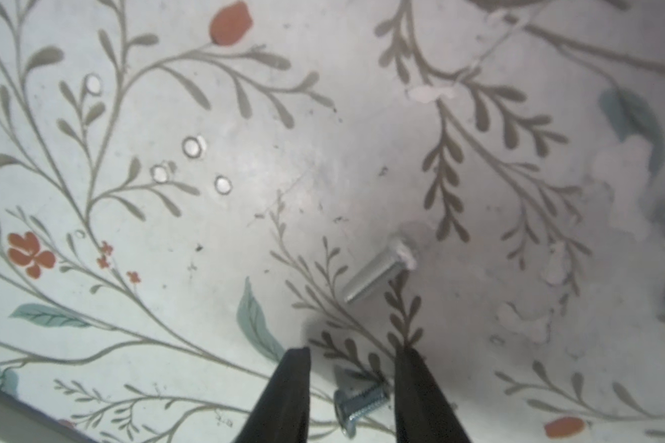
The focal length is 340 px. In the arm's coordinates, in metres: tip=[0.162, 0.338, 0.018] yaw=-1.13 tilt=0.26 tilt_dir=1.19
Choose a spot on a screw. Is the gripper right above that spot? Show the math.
Screw: at (361, 404)
Where the gripper would land: (355, 356)
Error right in the picture ≈ 0.002 m
Error up in the picture ≈ -0.014 m
Picture right, in the arm's axes = (cos(yaw), sin(yaw)) = (cos(-1.13), sin(-1.13)) = (0.427, -0.904)
Picture up, in the arm's axes = (-sin(yaw), cos(yaw)) = (0.904, 0.427)
Move = error right × picture right + error up × picture up = 0.002 × (0.427, -0.904) + (-0.014) × (0.904, 0.427) = (-0.012, -0.008) m
Goal = tip + move = (0.162, 0.338) + (-0.012, -0.008) = (0.150, 0.330) m
Distance to move = √((-0.012)² + (-0.008)²) = 0.014 m
Lined up (within 0.02 m)? 0.014 < 0.02, so yes
